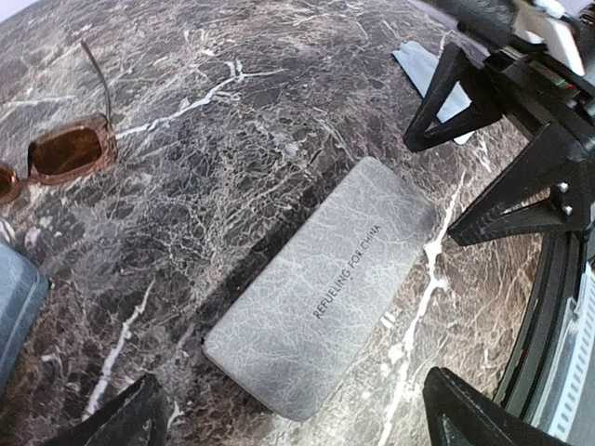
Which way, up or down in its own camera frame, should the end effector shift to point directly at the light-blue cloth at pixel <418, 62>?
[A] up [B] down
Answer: A
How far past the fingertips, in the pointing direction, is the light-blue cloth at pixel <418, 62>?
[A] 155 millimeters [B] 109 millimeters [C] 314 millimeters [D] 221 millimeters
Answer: C
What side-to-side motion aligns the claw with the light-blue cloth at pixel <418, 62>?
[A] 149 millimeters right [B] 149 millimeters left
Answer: A
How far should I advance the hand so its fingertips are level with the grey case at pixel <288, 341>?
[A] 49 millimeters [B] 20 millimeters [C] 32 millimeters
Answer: A
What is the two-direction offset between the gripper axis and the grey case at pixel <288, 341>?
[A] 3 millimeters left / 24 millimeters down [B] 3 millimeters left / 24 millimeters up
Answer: A
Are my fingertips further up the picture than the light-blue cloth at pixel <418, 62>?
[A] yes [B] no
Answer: B
